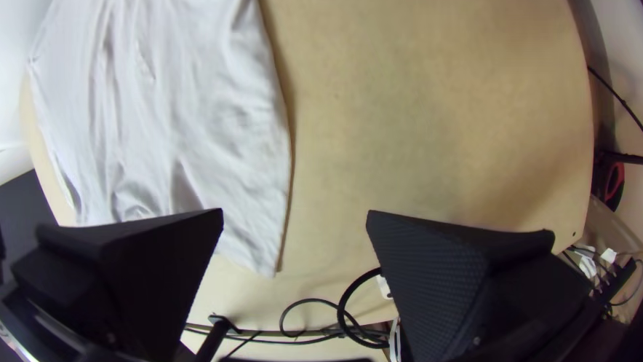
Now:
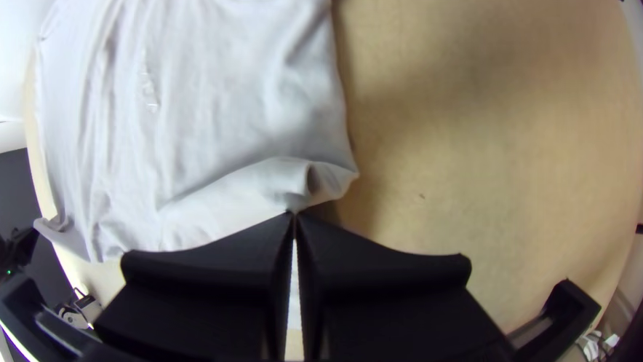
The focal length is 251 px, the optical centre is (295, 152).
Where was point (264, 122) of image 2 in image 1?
[226, 69]
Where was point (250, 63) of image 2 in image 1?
[211, 34]
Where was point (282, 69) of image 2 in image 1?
[230, 33]
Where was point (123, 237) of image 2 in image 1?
[137, 194]
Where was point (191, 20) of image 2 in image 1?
[168, 14]
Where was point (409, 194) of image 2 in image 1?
[328, 96]
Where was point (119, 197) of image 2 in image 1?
[131, 161]
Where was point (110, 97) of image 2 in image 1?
[114, 84]
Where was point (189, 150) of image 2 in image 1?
[180, 102]
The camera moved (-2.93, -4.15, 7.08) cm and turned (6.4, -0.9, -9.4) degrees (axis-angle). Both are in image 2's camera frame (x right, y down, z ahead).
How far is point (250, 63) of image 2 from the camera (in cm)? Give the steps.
In image 1: (211, 34)
Lens distortion: too large to triangulate
Depth ~ 14.5 cm
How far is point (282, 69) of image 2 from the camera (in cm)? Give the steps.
In image 1: (230, 33)
Lens distortion: too large to triangulate
Depth ~ 13.7 cm
